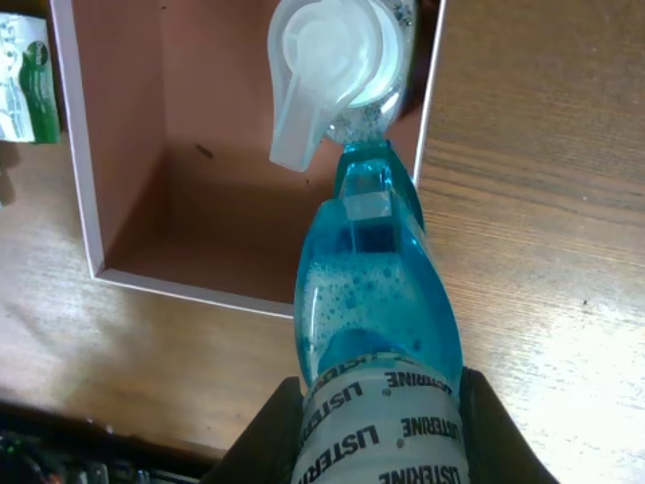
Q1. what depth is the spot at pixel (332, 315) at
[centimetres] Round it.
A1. Somewhere near 10 cm.

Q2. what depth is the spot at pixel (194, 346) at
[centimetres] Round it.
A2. Somewhere near 41 cm.

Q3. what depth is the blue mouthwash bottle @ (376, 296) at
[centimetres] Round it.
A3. Somewhere near 10 cm.

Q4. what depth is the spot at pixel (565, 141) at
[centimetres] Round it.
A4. Somewhere near 27 cm.

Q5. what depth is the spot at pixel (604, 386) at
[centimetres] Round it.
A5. Somewhere near 32 cm.

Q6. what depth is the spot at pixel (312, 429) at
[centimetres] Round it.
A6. Somewhere near 8 cm.

